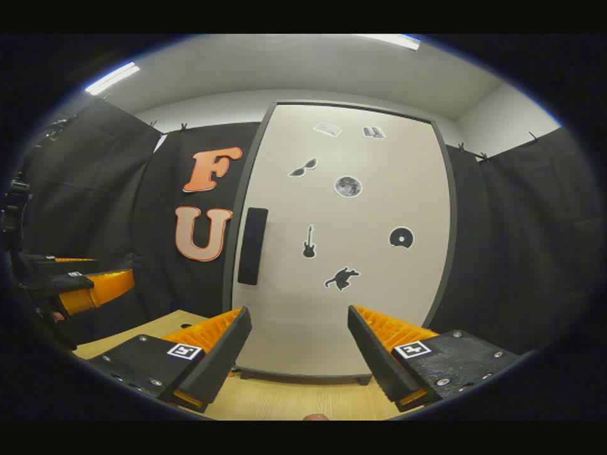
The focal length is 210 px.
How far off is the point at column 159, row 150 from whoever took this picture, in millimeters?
Around 757 mm.
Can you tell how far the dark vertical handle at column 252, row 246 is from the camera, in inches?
12 in, roughly.
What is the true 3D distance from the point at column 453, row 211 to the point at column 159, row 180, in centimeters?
Straight line: 109 cm.
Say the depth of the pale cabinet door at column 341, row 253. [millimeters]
The depth is 318 mm.
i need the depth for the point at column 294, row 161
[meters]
Maybe 0.35 m.
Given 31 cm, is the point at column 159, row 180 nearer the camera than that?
No.
